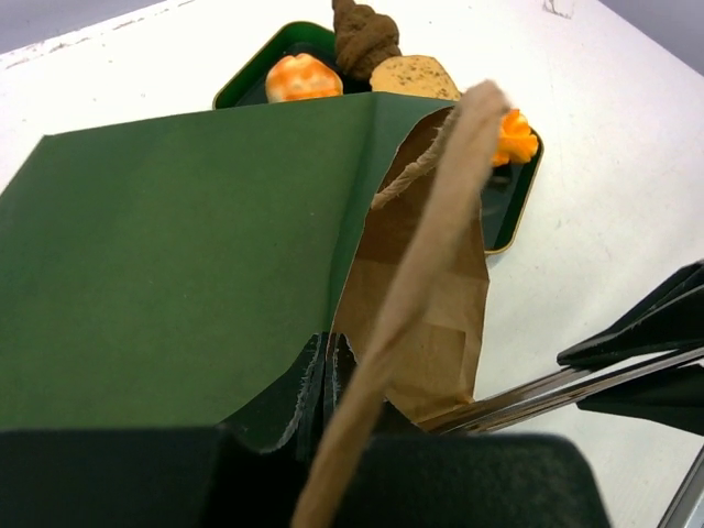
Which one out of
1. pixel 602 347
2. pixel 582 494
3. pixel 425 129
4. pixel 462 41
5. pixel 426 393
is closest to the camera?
pixel 582 494

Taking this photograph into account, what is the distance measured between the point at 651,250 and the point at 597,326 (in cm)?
12.4

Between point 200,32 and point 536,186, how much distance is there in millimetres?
408

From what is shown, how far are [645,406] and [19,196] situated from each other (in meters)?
0.353

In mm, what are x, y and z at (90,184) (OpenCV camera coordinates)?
(-153, -47, 242)

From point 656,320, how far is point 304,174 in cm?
16.0

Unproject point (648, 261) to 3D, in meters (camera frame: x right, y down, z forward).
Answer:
(0.299, -0.006, 0.439)

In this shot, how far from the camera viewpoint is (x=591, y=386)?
20.4 centimetres

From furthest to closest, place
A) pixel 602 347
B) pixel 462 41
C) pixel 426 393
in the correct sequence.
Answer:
pixel 462 41, pixel 426 393, pixel 602 347

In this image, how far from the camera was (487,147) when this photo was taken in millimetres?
115

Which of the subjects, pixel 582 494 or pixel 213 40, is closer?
pixel 582 494

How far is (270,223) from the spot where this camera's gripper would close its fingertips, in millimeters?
69

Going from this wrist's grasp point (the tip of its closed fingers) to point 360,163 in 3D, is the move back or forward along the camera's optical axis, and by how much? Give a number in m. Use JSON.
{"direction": "forward", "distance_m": 0.034}

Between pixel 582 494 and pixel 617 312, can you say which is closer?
pixel 582 494

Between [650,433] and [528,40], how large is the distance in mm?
496

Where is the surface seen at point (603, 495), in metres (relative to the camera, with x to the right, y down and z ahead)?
(0.190, 0.177, 0.329)

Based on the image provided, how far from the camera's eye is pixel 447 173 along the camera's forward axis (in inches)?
4.52

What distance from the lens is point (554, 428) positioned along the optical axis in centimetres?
34.6

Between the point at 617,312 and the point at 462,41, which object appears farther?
the point at 462,41

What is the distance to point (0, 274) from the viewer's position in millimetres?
233

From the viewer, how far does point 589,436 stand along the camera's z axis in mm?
348

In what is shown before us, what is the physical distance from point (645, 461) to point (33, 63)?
2.189ft

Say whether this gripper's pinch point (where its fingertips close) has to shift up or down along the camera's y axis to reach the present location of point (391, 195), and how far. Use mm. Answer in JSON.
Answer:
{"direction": "up", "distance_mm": 59}

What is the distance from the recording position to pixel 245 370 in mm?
170

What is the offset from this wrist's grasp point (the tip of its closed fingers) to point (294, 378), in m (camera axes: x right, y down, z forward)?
(-0.007, 0.002, -0.049)

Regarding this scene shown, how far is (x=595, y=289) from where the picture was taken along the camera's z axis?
0.413 meters

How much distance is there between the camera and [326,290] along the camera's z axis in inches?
6.60
